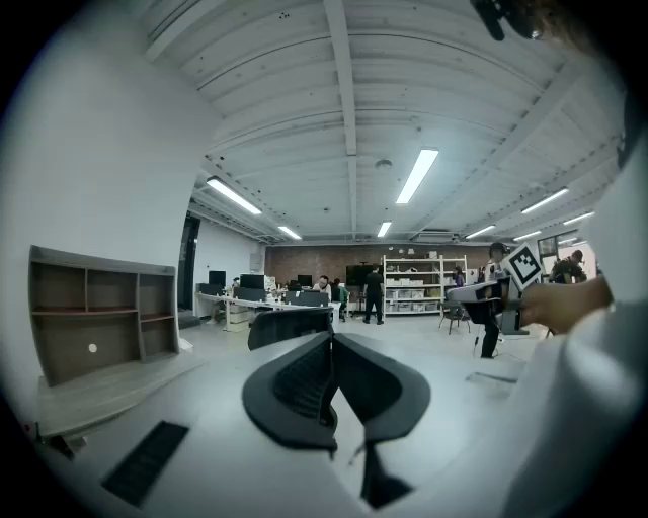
Prompt: Depth order question: does the point at (199,285) come after the point at (228,256) going away from the camera? (yes/no)
Response: No.

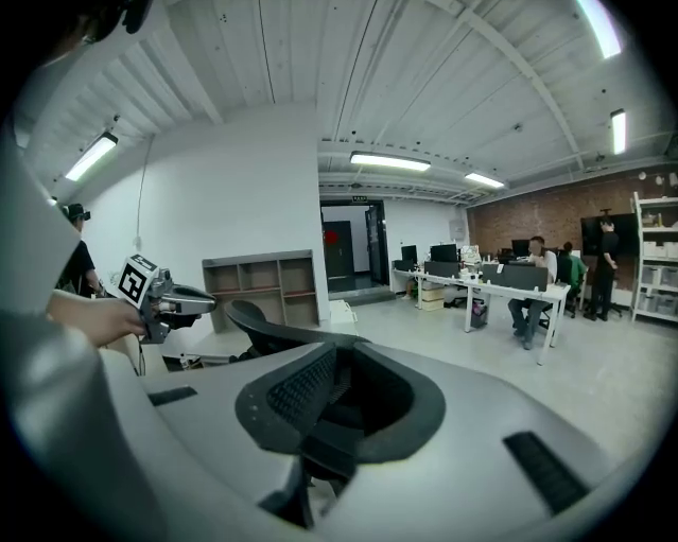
Prompt: Depth order question: does the point at (366,333) come after the point at (389,192) going away from the camera? (yes/no)
Response: No.

